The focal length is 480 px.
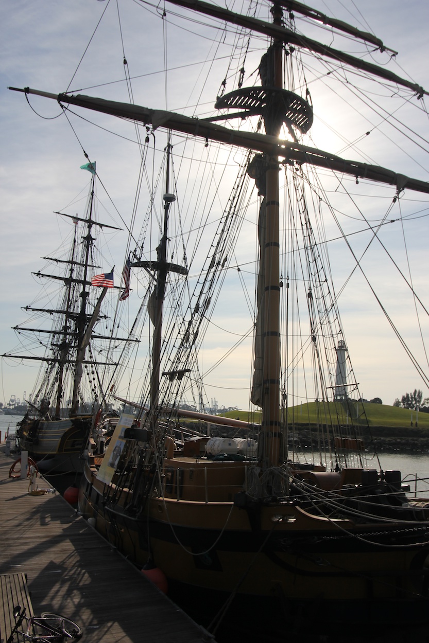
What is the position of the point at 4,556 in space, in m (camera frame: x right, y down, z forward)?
(-4.59, 5.14, 10.45)

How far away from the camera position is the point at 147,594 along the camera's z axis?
8.57m

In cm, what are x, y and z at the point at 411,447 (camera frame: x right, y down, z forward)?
(2451, 1569, 5956)

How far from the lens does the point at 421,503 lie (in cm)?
981

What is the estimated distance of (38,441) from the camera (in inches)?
1380

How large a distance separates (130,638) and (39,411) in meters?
34.0

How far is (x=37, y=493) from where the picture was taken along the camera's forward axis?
1722 cm

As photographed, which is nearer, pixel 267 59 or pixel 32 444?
pixel 267 59

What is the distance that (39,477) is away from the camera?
21.7 metres

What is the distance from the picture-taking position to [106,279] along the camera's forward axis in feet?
94.2

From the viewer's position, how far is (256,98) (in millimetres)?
13758

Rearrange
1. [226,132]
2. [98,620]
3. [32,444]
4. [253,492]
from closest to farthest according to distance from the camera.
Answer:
1. [98,620]
2. [253,492]
3. [226,132]
4. [32,444]

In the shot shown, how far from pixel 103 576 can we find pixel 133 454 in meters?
3.37

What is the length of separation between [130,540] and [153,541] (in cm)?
149

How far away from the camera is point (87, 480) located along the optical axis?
661 inches

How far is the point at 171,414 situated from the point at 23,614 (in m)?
5.80

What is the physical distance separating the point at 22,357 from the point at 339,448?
37090mm

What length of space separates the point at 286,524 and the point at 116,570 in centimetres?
383

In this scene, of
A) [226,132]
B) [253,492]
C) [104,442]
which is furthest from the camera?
[104,442]

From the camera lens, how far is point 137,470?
37.9 feet

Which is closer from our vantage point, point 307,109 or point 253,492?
point 253,492

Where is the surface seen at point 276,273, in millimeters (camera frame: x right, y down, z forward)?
(1445, -1105, 11086)
